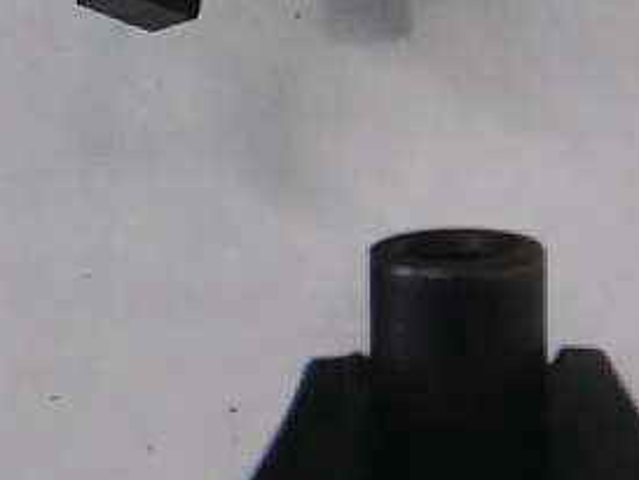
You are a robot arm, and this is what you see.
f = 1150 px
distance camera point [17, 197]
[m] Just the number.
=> 0.342
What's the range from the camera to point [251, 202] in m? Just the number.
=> 0.321
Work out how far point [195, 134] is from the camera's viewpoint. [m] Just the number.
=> 0.328
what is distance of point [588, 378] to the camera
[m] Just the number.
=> 0.107
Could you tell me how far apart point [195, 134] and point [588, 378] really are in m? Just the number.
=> 0.233
